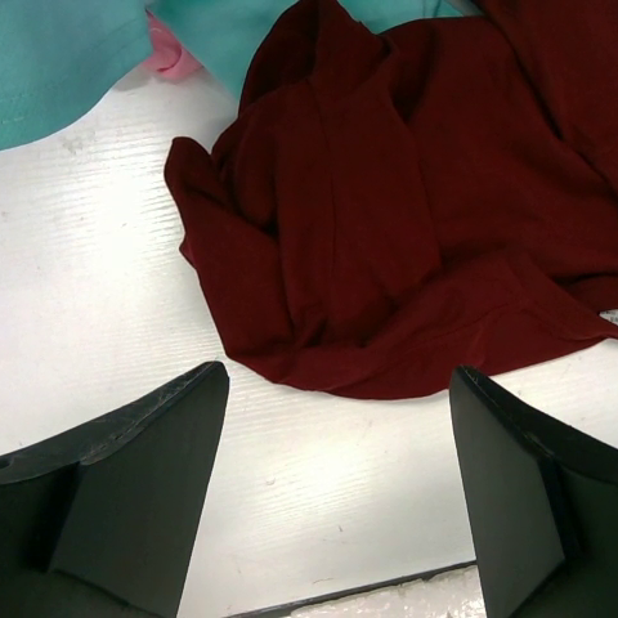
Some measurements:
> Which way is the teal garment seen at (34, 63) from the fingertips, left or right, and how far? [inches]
3.8in left
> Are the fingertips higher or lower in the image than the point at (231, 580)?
Higher
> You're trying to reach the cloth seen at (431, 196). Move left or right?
Right
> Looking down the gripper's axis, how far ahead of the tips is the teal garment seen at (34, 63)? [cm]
7.8cm
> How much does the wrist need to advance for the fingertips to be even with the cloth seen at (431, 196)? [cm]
15.9cm
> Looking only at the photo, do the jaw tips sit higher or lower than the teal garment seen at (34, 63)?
Lower
